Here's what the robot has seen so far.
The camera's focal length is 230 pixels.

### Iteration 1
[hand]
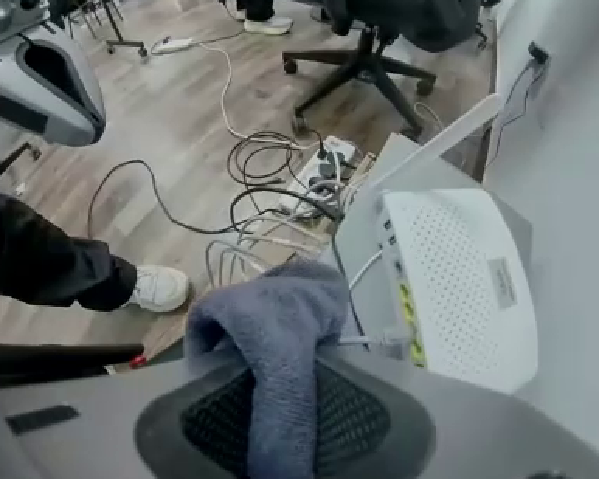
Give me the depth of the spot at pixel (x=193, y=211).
The depth is 25.2 in.

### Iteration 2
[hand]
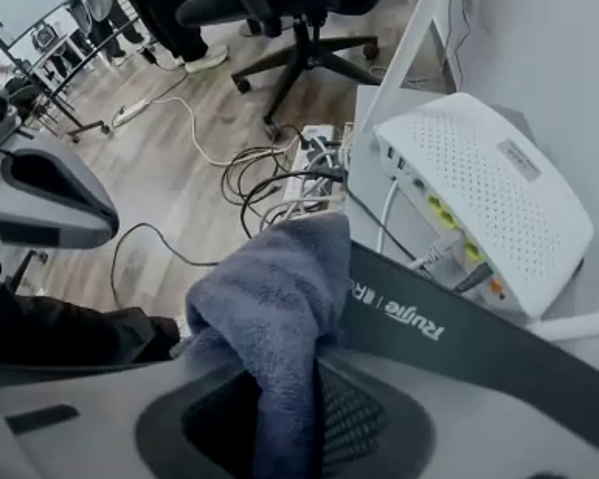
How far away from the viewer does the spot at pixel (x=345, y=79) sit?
The depth is 32.1 in.
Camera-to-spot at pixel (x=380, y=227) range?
It's about 6.8 in away.
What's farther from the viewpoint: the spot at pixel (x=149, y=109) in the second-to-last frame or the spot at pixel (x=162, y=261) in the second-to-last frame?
That would be the spot at pixel (x=149, y=109) in the second-to-last frame.
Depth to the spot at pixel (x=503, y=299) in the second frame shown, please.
Somewhere near 4.8 in.
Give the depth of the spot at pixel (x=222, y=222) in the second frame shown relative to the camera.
Maybe 26.8 in.
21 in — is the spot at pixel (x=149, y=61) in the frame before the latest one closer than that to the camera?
no
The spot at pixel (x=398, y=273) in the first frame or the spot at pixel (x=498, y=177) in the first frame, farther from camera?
The spot at pixel (x=498, y=177) in the first frame.
